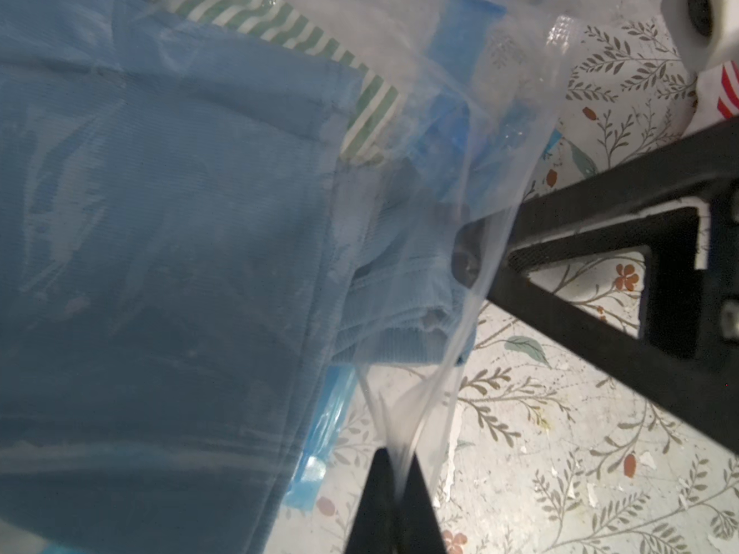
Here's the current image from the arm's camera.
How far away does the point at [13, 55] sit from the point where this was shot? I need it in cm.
16.1 cm
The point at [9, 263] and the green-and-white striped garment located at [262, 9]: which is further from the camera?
the green-and-white striped garment located at [262, 9]
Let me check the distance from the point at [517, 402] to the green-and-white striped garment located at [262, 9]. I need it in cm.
23.0 cm
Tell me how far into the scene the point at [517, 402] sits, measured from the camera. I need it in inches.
7.7 in
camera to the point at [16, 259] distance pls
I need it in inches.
6.1 in
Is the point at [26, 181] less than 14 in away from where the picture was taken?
yes
